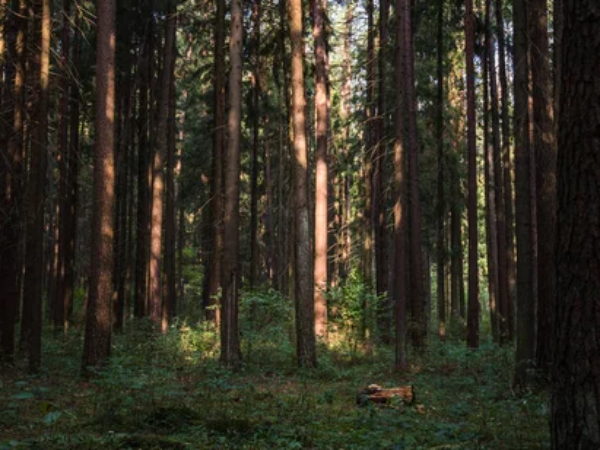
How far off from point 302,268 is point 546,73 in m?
7.18

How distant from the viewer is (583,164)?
4.17m

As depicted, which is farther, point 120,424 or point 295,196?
point 295,196

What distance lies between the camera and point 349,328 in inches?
780

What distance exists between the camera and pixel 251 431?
27.2 ft

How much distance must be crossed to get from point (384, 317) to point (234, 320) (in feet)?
31.5

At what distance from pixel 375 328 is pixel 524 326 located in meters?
11.1

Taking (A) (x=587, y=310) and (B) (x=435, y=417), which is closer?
(A) (x=587, y=310)

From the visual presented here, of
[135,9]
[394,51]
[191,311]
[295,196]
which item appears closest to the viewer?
[295,196]

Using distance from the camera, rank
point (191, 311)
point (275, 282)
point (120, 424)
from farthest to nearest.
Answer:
1. point (275, 282)
2. point (191, 311)
3. point (120, 424)

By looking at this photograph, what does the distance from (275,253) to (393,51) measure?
2954 centimetres

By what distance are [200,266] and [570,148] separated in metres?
44.3

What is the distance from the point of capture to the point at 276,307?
21.1 meters

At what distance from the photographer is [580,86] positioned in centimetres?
424

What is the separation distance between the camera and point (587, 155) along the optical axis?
164 inches

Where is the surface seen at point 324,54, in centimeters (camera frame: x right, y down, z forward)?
(86, -585, 1998)

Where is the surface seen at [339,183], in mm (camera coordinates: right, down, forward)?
(2810, -2941, 40996)

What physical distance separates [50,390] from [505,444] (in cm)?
843

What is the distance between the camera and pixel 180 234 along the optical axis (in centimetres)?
3151

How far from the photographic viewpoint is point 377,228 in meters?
25.4

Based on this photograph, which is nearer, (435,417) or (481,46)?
(435,417)

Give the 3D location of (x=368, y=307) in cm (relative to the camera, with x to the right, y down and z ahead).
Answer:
(243, 291, 2035)

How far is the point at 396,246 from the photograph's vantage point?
629 inches
